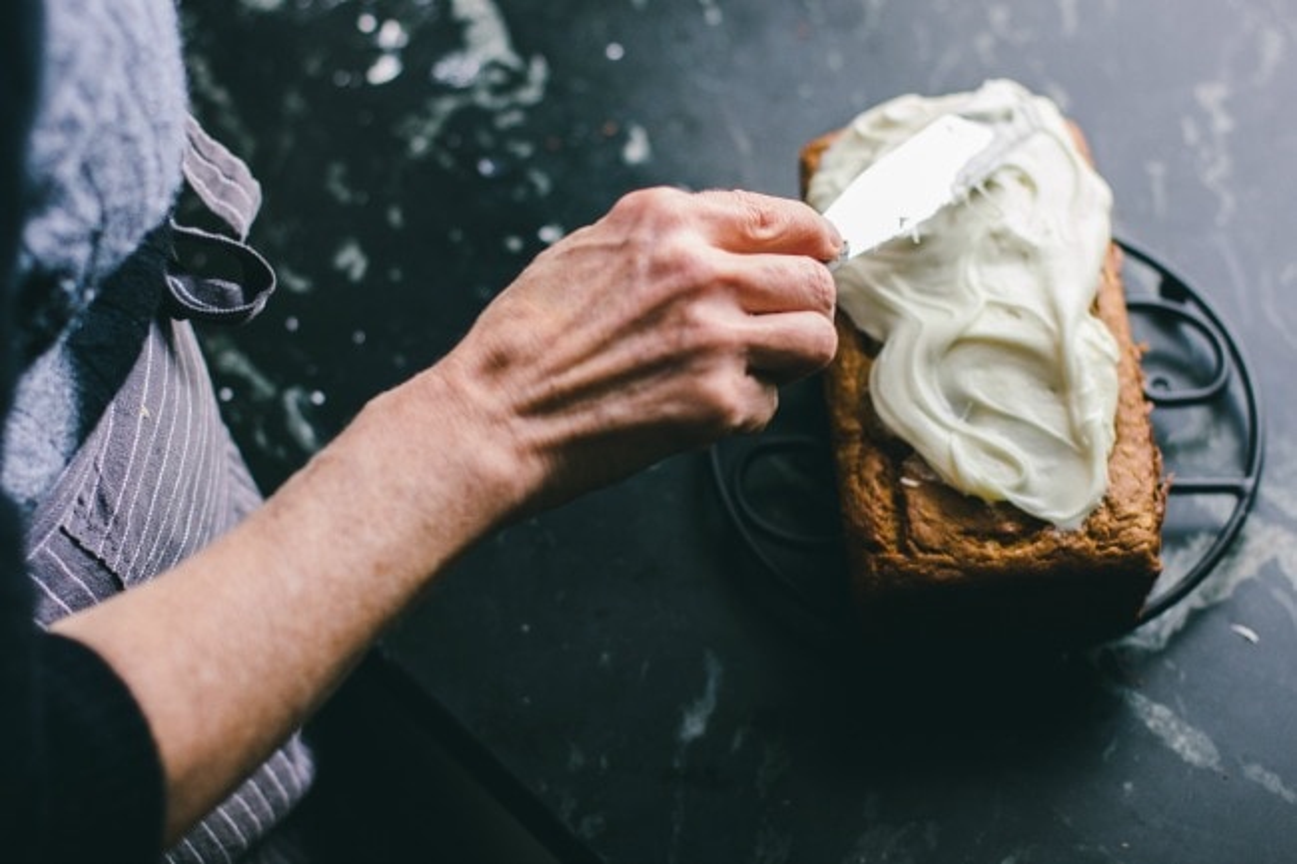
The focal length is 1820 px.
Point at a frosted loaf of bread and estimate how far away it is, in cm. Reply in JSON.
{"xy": [992, 394], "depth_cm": 65.8}
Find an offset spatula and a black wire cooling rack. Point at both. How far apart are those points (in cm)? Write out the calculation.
Offset spatula: at (922, 178), depth ~ 64.8 cm
Black wire cooling rack: at (1182, 426), depth ~ 73.0 cm
Difference across the image ~ 14.6 cm
Depth difference = 73.0 - 64.8 = 8.2 cm
Total distance = sqrt(difference across the image**2 + depth difference**2) = sqrt(14.6**2 + 8.2**2) = 16.7 cm
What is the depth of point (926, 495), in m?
0.655
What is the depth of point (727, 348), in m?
0.543
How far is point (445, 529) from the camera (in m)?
0.520
